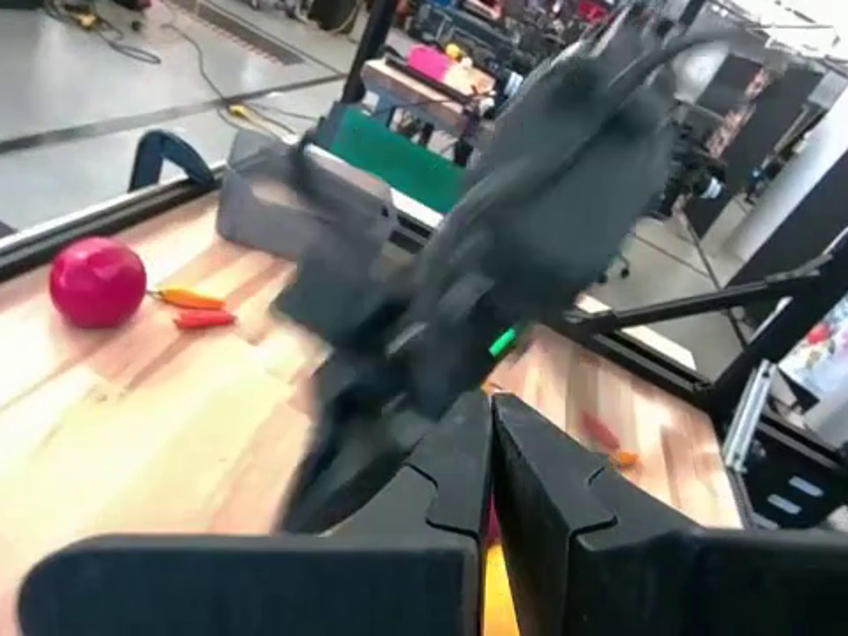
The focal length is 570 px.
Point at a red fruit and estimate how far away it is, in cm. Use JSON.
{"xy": [98, 276], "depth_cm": 42.7}
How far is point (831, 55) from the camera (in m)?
4.06
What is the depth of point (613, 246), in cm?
19.8
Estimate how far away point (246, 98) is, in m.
3.49
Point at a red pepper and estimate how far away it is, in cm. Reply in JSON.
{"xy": [196, 318], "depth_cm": 50.3}
